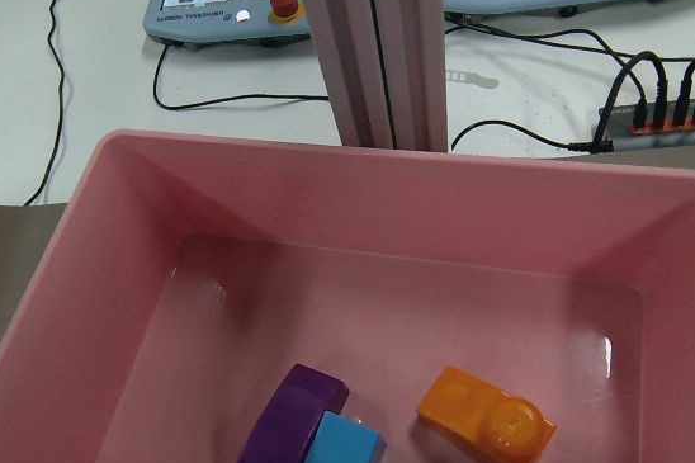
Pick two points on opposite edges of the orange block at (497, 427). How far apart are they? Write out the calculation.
True size ≈ 6.5 cm
Edges: (435, 382), (538, 456)
Size in pixels = √((538 − 435)² + (456 − 382)²) = 127 px
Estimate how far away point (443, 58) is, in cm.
28.5
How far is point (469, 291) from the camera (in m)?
0.36
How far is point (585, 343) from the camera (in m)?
0.33
